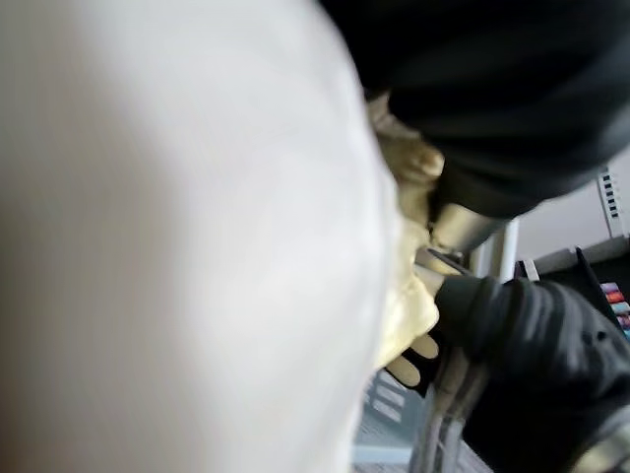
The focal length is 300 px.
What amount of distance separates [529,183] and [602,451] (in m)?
0.13

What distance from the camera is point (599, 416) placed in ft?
0.43

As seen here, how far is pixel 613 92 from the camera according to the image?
0.06 m

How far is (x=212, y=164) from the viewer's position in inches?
2.27

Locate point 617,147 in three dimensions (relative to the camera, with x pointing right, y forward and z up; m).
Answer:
(0.072, 0.072, 0.024)

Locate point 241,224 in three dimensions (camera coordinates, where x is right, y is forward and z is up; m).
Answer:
(-0.017, 0.062, 0.004)

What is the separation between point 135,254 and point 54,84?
1.25 inches

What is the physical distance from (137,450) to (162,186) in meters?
0.05

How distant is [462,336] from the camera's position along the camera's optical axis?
0.468 ft

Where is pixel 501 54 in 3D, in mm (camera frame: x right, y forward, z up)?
(38, 64, 41)

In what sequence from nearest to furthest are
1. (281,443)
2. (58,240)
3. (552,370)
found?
(58,240) → (281,443) → (552,370)

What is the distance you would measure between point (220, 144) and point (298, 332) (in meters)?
0.05

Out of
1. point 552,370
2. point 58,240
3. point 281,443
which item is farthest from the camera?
point 552,370

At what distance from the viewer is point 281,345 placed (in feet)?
0.23

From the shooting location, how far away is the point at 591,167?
7.7 centimetres

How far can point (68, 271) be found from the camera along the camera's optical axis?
0.05 m

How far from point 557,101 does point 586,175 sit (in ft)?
0.09

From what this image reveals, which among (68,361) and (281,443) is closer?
(68,361)

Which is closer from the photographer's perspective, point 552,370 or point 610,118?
point 610,118

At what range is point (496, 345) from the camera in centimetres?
13.8

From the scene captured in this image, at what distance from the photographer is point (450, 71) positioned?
7.2 centimetres

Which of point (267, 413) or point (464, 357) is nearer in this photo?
point (267, 413)
